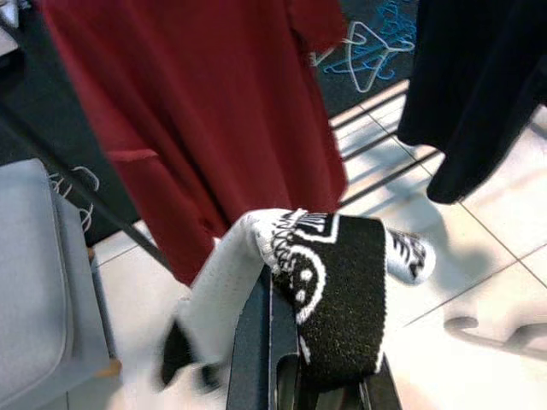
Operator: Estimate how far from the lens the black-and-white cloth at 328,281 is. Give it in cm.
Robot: 7.1
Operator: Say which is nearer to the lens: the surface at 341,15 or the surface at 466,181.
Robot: surface at 341,15
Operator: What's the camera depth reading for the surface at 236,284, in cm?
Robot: 11.3
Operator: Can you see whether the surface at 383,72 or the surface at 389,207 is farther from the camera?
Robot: surface at 383,72
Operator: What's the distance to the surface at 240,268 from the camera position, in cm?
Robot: 10.7
